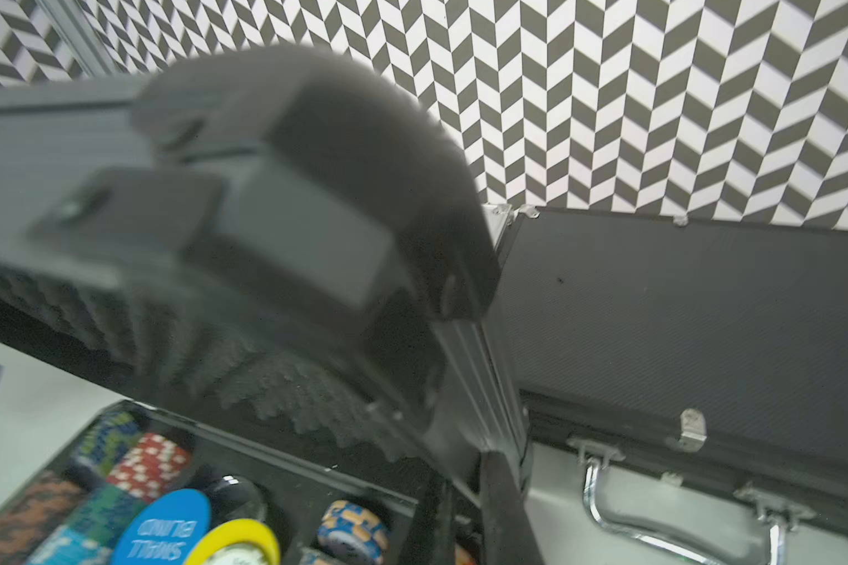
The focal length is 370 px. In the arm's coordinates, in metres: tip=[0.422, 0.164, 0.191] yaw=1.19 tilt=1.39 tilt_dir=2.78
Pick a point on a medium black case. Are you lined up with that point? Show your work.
Medium black case: pixel (721, 328)
Where the gripper would land, going straight down: below the image
Offset right in the image ≈ 0.191 m
Offset up in the image ≈ 0.136 m
Image right, in the arm's axes = (cos(yaw), sin(yaw)) = (cos(1.19), sin(1.19)) = (0.372, 0.928)
Image up, in the arm's axes = (-sin(yaw), cos(yaw)) = (-0.928, 0.372)
Move = offset right * image right + offset up * image up = 0.191 * (0.372, 0.928) + 0.136 * (-0.928, 0.372) = (-0.055, 0.228) m
Target = tip + move = (0.422, 0.164) + (-0.055, 0.228) = (0.367, 0.392) m
Distance to move = sqrt((-0.055)^2 + 0.228^2) = 0.235 m
Lined up (within 0.02 m)? 0.235 >= 0.02, so no
